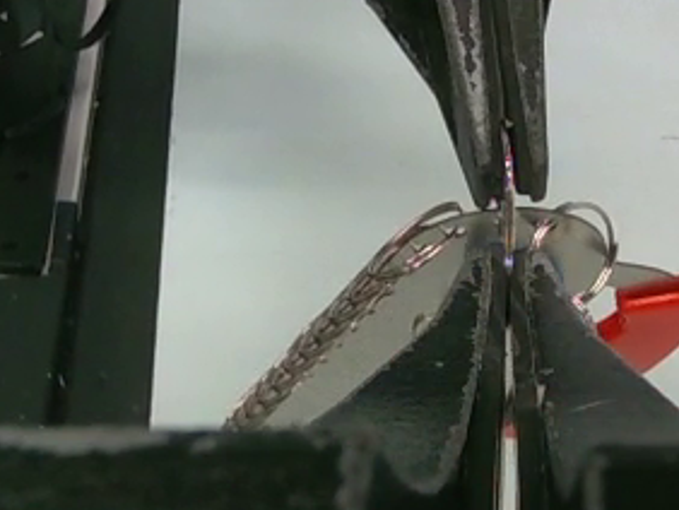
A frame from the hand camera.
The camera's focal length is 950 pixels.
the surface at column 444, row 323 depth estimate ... 10.9 centimeters
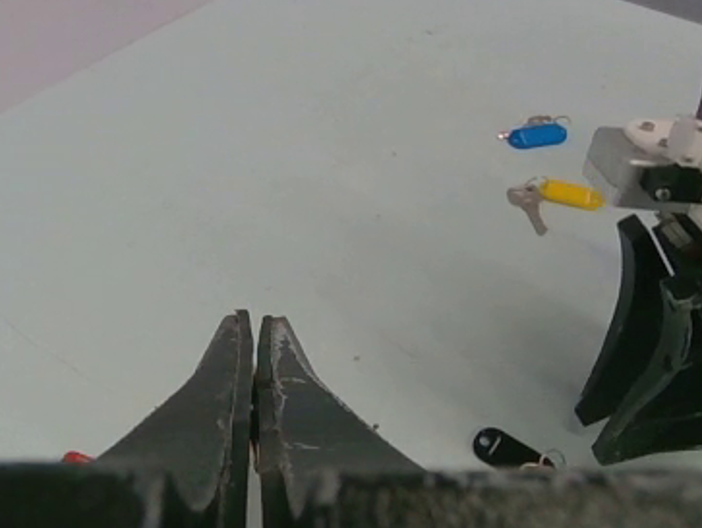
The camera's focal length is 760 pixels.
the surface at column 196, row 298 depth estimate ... 54.7 centimeters
